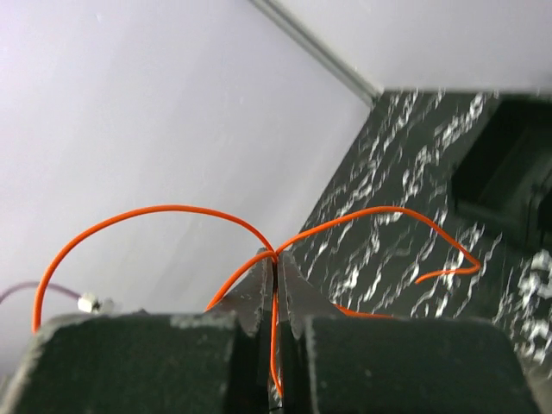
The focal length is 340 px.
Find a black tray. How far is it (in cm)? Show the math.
Position in the image: (501, 183)
Edge pixels: (500, 102), (500, 231)
Size in pixels = 231 - 102 = 129 px
Actual size ~ 18.1 cm
Depth = focal length * actual size / size in pixels = 340 * 18.1 / 129 = 47.7 cm
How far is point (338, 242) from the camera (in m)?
0.723
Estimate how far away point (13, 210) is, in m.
0.659
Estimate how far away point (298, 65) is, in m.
0.780
